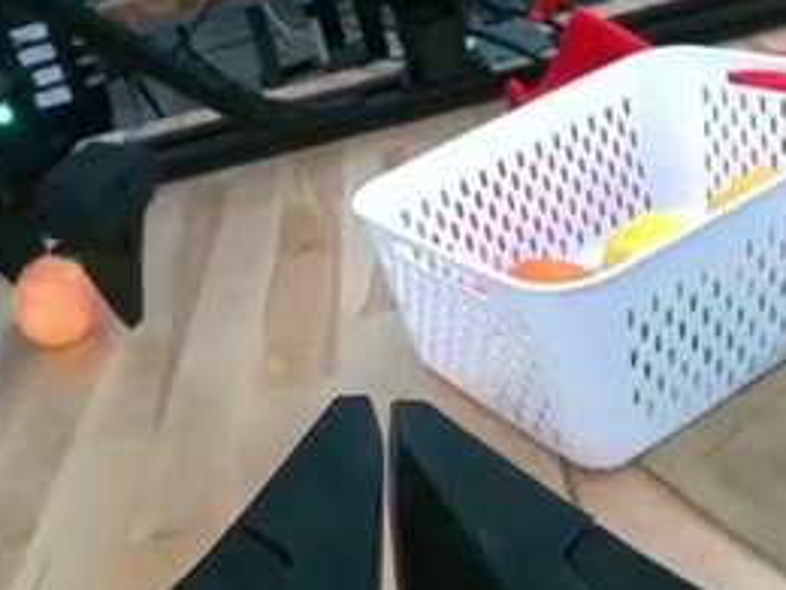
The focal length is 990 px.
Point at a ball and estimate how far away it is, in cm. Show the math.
Pixel: (52, 304)
Edge pixels: (13, 304), (98, 304)
Apparent span = 98 - 13 = 85 px
Real span ≈ 4.9 cm
Distance = focal length · real span / apparent span = 990 · 4.9 / 85 = 57.1 cm
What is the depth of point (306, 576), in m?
0.067
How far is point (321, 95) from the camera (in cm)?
81.3
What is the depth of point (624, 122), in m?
0.485
